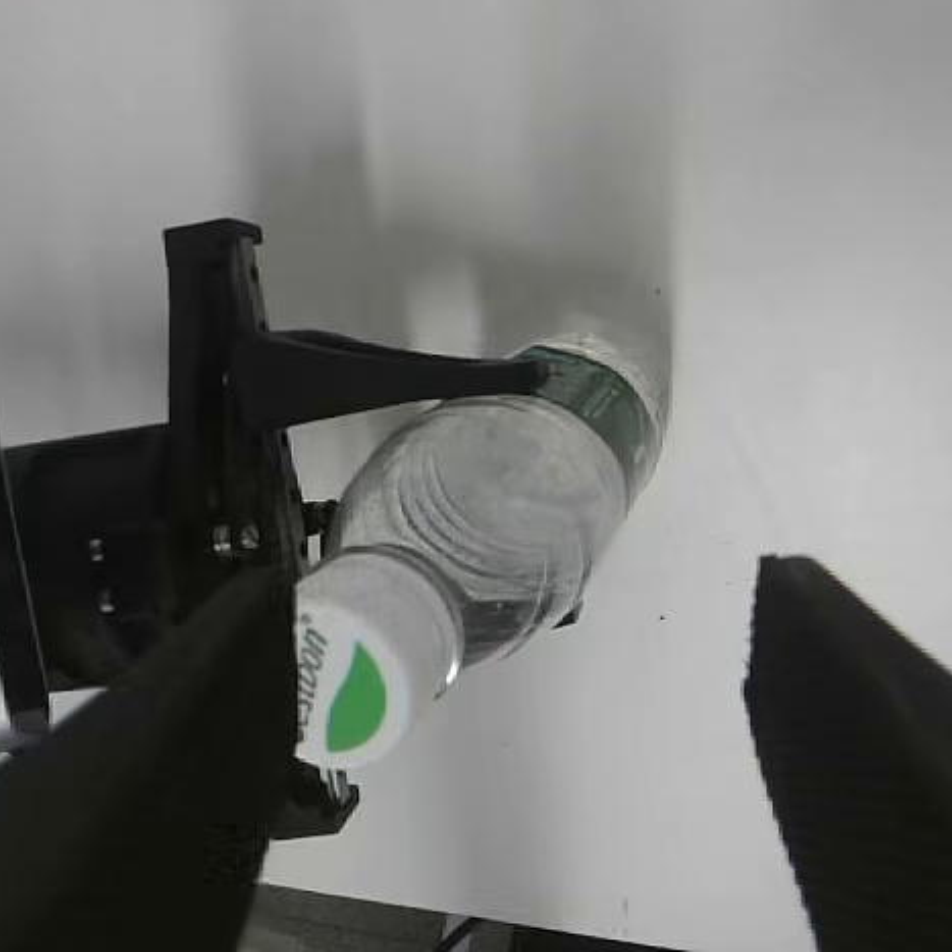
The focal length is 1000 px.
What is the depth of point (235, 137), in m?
0.34
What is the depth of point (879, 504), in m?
0.31
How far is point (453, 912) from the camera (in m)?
0.41
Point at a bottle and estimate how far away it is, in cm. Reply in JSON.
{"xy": [473, 524], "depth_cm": 20.2}
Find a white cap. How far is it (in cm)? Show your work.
Pixel: (378, 630)
Edge pixels: (376, 549), (380, 756)
Size in pixels = √((380 − 376)² + (756 − 549)²) = 207 px
Real size ≈ 3.5 cm
Depth = focal length × real size ÷ size in pixels = 1000 × 3.5 ÷ 207 = 16.9 cm
